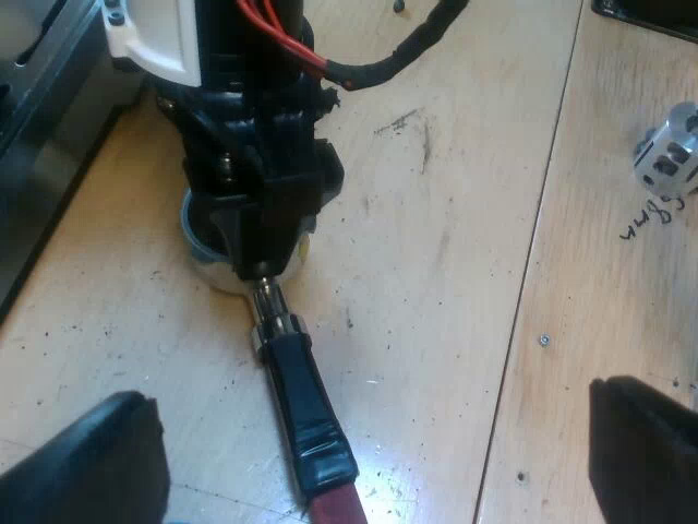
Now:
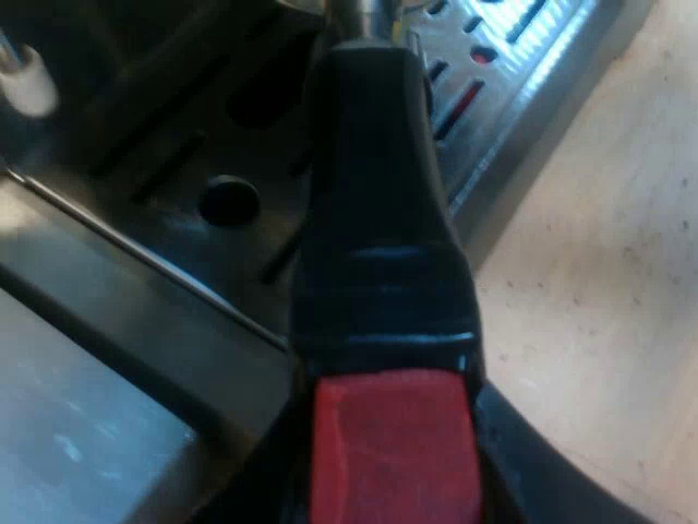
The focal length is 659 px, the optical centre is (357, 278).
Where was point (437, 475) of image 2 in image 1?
out of view
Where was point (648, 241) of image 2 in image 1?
[170, 259]
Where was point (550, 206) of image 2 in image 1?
[82, 250]
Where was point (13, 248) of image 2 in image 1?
out of view
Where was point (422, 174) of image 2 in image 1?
moved
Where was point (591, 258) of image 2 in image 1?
[120, 288]
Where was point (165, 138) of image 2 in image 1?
out of view
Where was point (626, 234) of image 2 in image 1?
[152, 257]
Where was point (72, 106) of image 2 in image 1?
out of view
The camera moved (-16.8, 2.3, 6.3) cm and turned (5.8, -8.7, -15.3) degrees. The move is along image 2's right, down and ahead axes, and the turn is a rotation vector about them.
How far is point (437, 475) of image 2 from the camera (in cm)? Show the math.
Match in image 1: out of view, so can't triangulate
Estimated depth ≈ 8.1 cm
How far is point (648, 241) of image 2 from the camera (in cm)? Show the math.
Match in image 1: (170, 259)
Lens distortion: small
Without the rotation = (170, 259) rotated by (-5.8, 8.7, 15.3) degrees = (276, 291)
Disparity in x = 276 - 648 = -372 px
Pixels from centre = 276 - 357 = -81 px
Depth = (focal length × move right - pixels from centre × move ahead) / disparity = (659 × (-16.8) - (-81) × 6.3) / (-372) = (-11071.2 - (-510.3)) / (-372) = -10560.9 / (-372) = 28.4 cm
